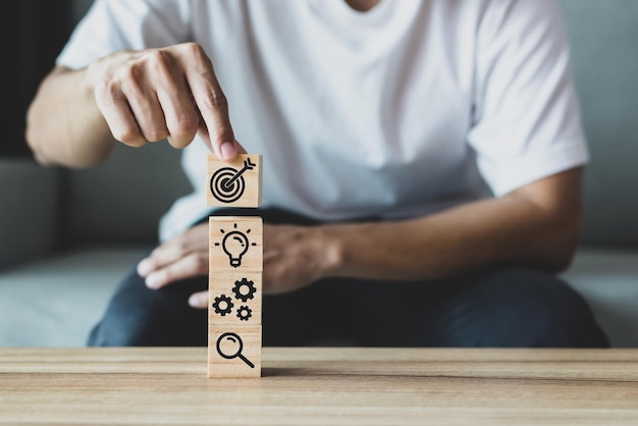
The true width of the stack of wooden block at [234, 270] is thirty-seven millimetres.
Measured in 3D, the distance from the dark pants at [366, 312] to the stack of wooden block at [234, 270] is three hundred fifty-one millimetres.
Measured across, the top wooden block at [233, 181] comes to forty millimetres.
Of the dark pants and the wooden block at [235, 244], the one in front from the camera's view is the wooden block.
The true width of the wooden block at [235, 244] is forty millimetres.
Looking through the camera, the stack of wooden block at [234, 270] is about eight hundred fifty-eight millimetres away.
